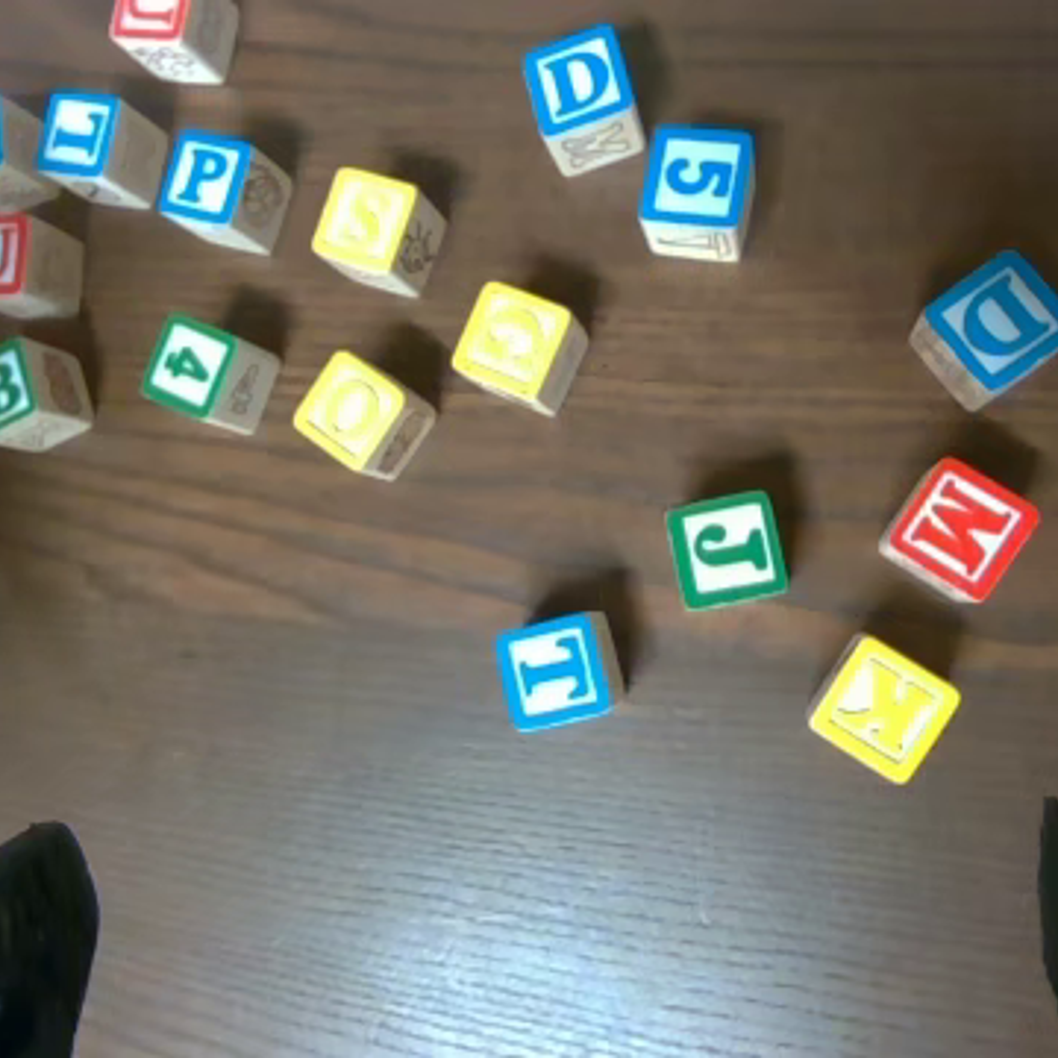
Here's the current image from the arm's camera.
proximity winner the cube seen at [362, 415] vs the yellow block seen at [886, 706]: yellow block
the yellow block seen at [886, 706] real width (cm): 3.2
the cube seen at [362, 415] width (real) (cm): 3.9
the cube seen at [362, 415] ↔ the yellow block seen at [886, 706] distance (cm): 17.9
